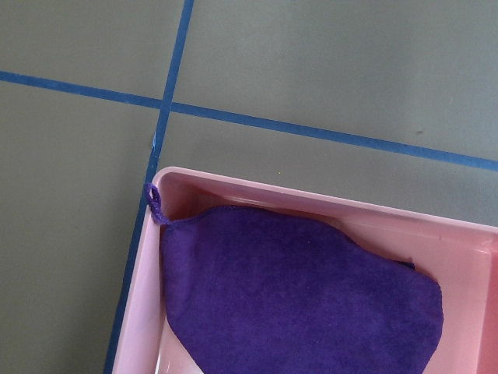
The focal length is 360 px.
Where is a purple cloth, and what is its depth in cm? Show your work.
Pixel: (272, 292)
Opposite edges: (164, 290), (440, 290)
Size in pixels = 440 - 164 = 276 px
Physical size ≈ 25.9 cm
Distance from the camera = focal length · physical size / size in pixels = 360 · 25.9 / 276 = 33.8 cm
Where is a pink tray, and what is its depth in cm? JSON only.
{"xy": [450, 249], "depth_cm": 35.8}
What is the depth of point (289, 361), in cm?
34.1
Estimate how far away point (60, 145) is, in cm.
37.4
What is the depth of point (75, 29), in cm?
38.5
